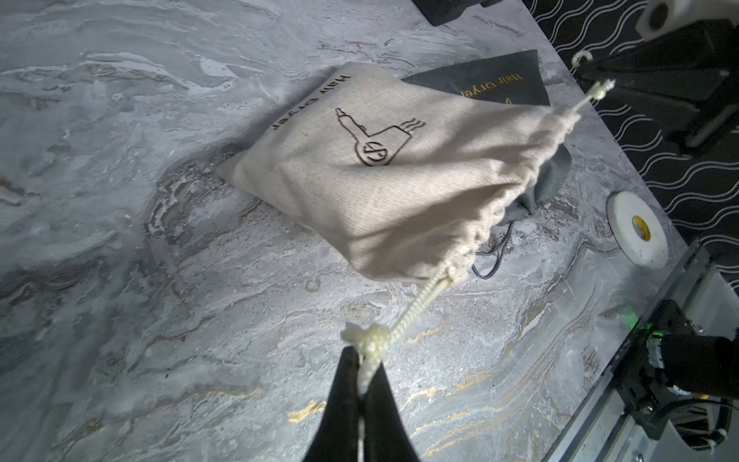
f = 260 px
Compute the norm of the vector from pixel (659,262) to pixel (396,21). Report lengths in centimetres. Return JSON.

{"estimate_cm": 54.6}

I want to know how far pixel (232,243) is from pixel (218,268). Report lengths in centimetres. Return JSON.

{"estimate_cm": 2.3}

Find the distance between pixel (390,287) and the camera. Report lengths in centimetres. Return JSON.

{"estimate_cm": 26.1}

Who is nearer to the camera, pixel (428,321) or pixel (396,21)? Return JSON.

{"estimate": "pixel (428,321)"}

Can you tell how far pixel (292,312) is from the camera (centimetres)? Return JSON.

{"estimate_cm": 22.5}

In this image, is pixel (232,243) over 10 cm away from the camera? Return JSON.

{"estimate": true}

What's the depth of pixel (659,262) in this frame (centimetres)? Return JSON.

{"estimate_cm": 41.0}

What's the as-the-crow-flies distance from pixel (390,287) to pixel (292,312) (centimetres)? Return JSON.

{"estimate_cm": 9.6}

